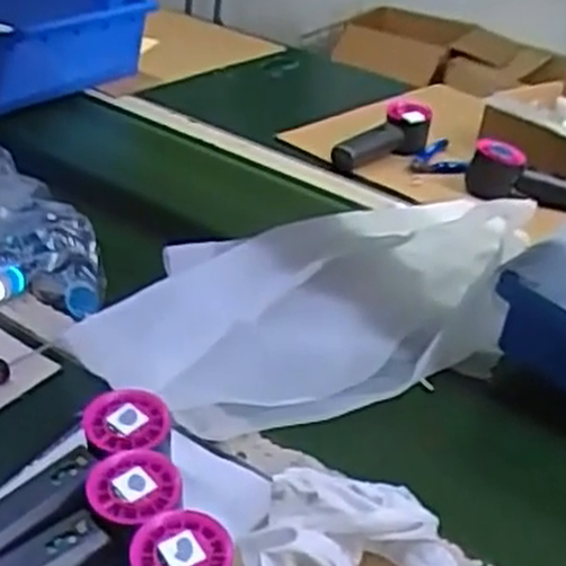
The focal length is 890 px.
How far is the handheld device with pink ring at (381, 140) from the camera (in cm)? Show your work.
Endpoints: (331, 149), (431, 121)
Physical size ≈ 13.3 cm
Size in the image = √((431 - 331)² + (149 - 121)²) = 104 px
Depth = focal length · physical size / size in the image = 890 · 13.3 / 104 = 113.8 cm
